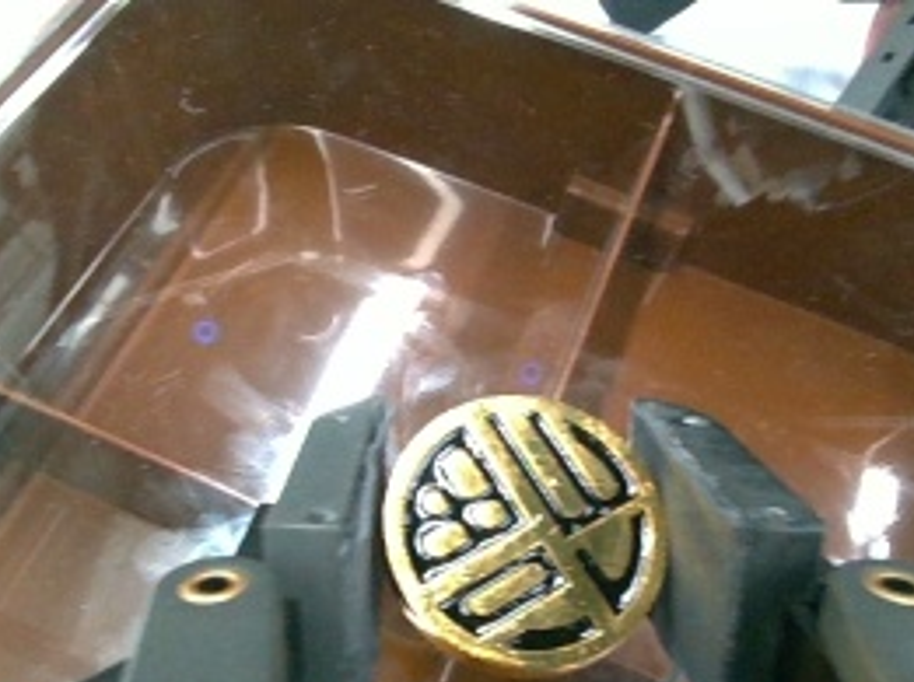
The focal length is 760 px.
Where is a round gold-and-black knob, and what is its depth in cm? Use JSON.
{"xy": [523, 529], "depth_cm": 8.9}
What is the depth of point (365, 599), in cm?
8.4
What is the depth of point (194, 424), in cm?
18.4
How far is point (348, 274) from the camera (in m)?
0.204
